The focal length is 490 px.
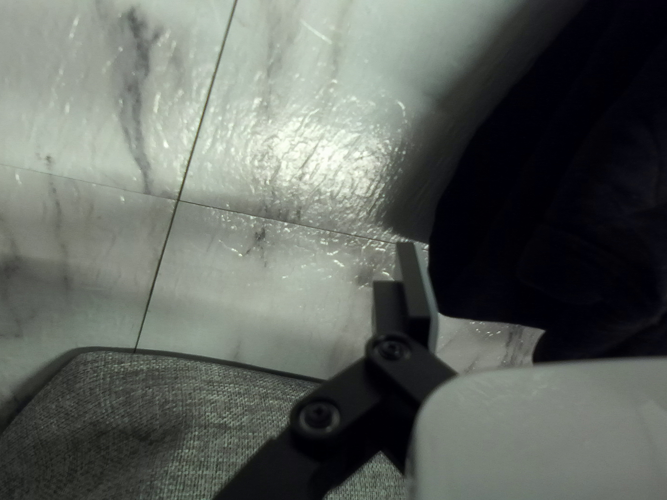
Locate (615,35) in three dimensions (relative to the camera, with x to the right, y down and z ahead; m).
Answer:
(0.103, -0.079, 0.176)

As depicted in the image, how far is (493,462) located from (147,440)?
18.9cm

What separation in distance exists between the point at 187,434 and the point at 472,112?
19.4 centimetres

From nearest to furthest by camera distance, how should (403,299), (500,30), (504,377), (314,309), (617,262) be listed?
(504,377)
(403,299)
(617,262)
(500,30)
(314,309)

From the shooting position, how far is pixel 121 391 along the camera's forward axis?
228 millimetres

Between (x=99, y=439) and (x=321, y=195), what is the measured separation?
150mm

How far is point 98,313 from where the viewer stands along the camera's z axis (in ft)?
0.78

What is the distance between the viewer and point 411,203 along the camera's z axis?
250 millimetres

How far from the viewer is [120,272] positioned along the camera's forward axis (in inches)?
8.92

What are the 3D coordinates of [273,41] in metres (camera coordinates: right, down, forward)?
(-0.023, -0.078, 0.184)

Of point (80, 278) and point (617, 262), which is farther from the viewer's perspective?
point (80, 278)

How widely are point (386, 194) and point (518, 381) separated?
0.17 meters

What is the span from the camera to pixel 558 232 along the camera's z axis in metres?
0.16

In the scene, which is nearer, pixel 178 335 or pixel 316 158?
pixel 316 158

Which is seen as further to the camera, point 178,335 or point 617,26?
point 178,335

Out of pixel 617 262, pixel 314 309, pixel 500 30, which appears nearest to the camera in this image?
pixel 617 262

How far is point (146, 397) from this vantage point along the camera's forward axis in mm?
226

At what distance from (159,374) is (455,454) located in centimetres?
20.4

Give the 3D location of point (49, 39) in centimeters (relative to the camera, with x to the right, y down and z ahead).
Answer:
(-9.4, -7.0, 16.5)

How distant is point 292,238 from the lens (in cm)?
24.3

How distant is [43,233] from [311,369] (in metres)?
0.17

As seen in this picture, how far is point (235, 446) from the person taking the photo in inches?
8.71

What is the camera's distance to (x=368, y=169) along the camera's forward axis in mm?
230
